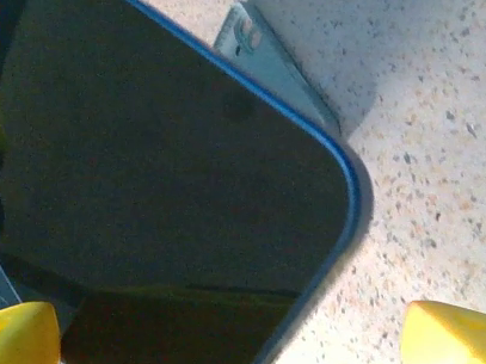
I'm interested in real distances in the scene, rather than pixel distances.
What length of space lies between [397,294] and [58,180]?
16.2 centimetres

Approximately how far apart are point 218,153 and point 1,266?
0.07 meters

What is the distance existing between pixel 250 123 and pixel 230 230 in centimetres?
1.8

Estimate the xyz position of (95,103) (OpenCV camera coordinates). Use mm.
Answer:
(-31, -17, 96)

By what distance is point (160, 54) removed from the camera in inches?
3.37

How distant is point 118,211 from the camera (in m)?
0.09

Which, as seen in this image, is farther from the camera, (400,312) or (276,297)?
(400,312)

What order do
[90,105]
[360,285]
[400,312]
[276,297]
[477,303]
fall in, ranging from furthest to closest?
[360,285] → [400,312] → [477,303] → [90,105] → [276,297]

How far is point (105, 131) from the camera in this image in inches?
3.71

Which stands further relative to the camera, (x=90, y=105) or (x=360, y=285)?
(x=360, y=285)

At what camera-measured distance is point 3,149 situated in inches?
4.52

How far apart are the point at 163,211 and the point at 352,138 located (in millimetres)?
172

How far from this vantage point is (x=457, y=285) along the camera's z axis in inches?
7.47

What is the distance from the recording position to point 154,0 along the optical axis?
495 millimetres

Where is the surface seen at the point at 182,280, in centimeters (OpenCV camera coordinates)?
(-1.1, 1.7, 8.4)

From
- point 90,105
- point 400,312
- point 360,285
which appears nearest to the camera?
point 90,105

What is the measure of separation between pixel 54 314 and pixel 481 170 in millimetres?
162

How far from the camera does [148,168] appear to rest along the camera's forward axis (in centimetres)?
8.8

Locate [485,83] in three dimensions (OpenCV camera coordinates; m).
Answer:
(0.096, -0.039, 0.185)

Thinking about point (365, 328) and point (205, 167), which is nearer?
point (205, 167)

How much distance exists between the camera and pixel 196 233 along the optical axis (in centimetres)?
8.2

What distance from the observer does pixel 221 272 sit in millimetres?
79
